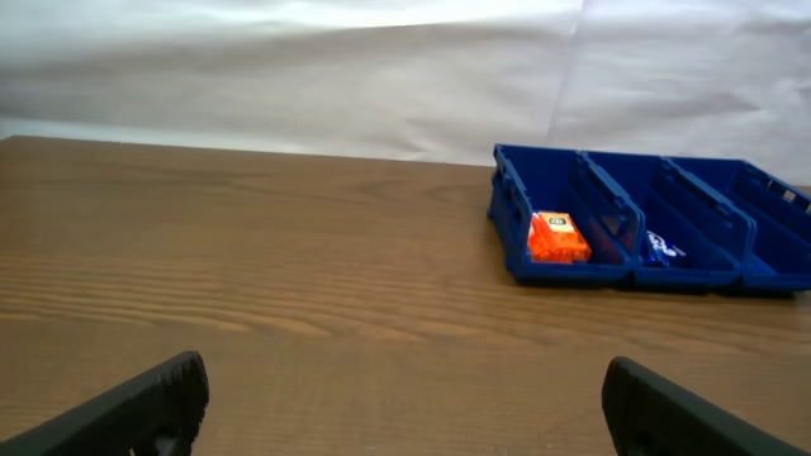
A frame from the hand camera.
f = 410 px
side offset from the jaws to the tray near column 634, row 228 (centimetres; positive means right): 19
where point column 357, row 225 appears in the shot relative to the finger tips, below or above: above
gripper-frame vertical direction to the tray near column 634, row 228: down
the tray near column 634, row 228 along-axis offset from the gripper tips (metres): 0.26
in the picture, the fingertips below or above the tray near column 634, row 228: below
